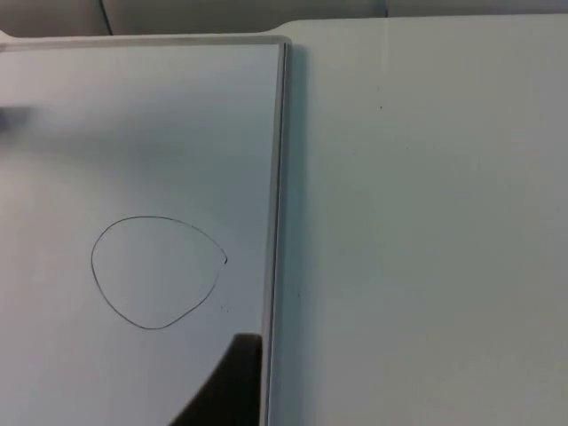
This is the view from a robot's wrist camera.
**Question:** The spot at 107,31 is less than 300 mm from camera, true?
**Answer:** no

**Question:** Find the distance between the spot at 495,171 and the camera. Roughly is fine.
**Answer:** 521 mm

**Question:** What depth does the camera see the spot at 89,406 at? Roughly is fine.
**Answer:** 390 mm

